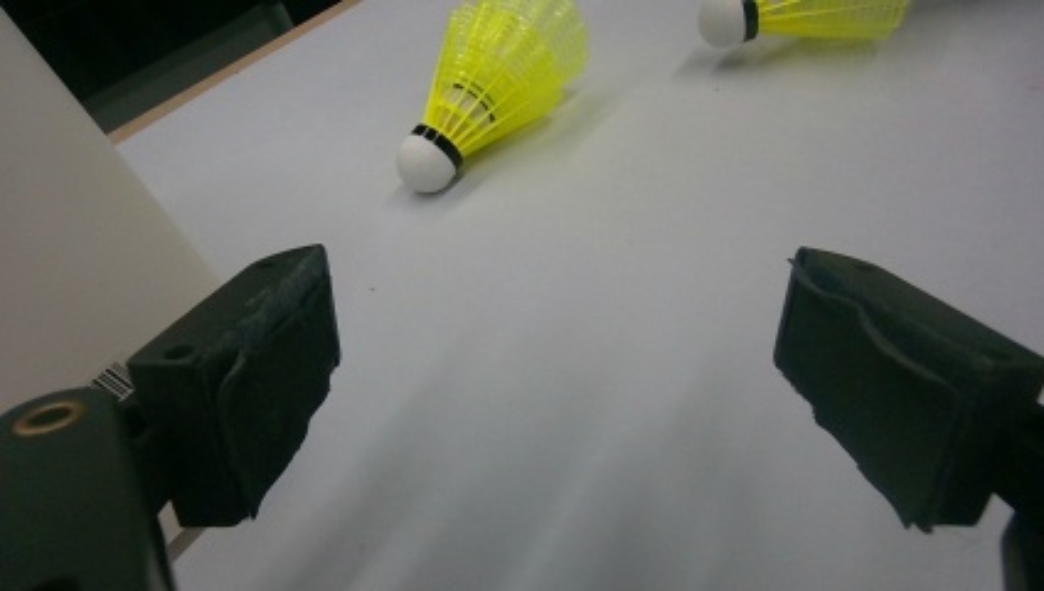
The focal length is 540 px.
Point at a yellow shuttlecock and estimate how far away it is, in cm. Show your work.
Pixel: (513, 55)
Opposite edges: (436, 74), (542, 113)
Size in pixels = sqrt((542 - 436)**2 + (113 - 74)**2) = 113 px
Actual size ~ 5.5 cm
Depth = focal length * actual size / size in pixels = 540 * 5.5 / 113 = 26.3 cm
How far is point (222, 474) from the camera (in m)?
0.070
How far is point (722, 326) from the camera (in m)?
0.163
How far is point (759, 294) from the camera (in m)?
0.169
